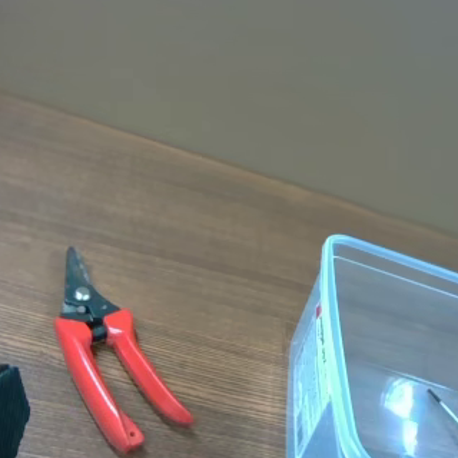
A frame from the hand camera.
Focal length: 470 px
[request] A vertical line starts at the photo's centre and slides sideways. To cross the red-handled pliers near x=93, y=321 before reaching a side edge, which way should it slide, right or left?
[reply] left
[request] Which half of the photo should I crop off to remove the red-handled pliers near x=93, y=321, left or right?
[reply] left
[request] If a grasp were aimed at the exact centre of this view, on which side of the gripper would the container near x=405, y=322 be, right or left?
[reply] right
